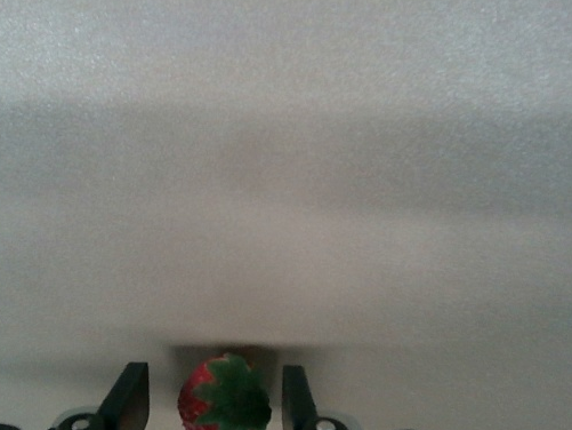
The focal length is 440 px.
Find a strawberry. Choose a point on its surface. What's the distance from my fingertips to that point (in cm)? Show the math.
Where the fingertips would meet: at (214, 404), depth ≈ 16.4 cm
Strawberry: at (224, 404), depth ≈ 14.3 cm
Forward = object depth - fingertip depth = 14.3 - 16.4 = -2.1 cm
Right of the fingertips ≈ 0.5 cm
Down from the fingertips ≈ -0.8 cm
Distance = sqrt(forward^2 + right^2 + down^2) = sqrt((-2.1)^2 + 0.5^2 + (-0.8)^2) = 2.3 cm
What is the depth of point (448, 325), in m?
0.152
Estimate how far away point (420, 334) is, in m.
0.154
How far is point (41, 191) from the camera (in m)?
0.153
